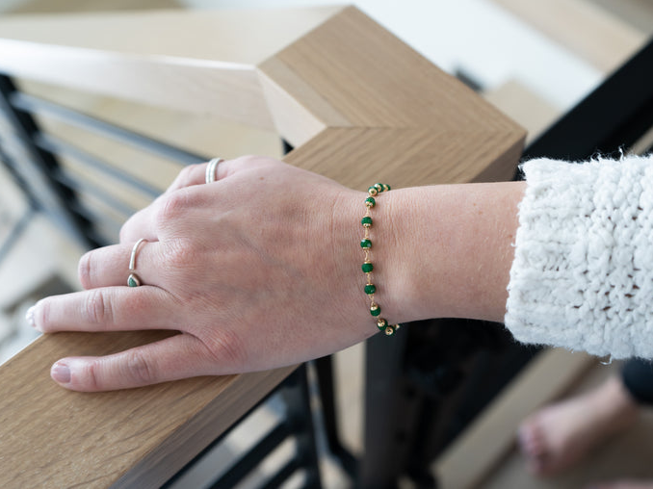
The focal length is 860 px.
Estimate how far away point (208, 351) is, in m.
0.32
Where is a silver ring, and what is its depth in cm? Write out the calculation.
Pixel: (132, 266)
Endpoints: (131, 287), (140, 238)
Apparent size = sqrt((140 - 131)**2 + (287 - 238)**2) = 50 px
Real size ~ 2.0 cm
Distance from the camera = focal length * real size / apparent size = 860 * 2.0 / 50 = 34.4 cm
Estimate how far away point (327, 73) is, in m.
0.39
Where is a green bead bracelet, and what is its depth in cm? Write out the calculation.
Pixel: (371, 266)
Endpoints: (369, 187), (386, 335)
Apparent size = sqrt((386 - 369)**2 + (335 - 187)**2) = 149 px
Real size ~ 5.8 cm
Distance from the camera = focal length * real size / apparent size = 860 * 5.8 / 149 = 33.5 cm
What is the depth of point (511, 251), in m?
0.31
